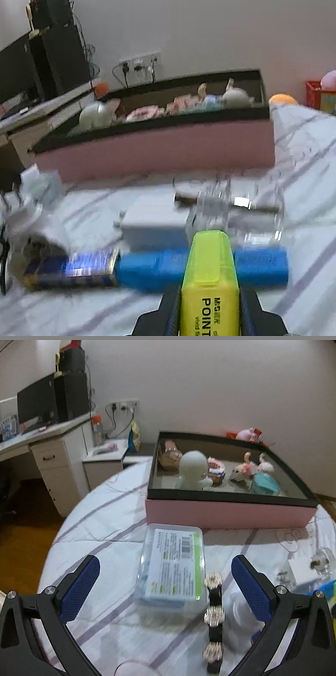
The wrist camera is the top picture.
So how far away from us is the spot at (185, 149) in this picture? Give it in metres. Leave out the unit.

0.252

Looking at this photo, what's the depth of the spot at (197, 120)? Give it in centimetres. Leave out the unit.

23.5

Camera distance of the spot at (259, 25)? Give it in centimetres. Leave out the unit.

113.2

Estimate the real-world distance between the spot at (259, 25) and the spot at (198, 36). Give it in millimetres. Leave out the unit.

310

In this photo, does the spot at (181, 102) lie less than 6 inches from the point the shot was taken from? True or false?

False.

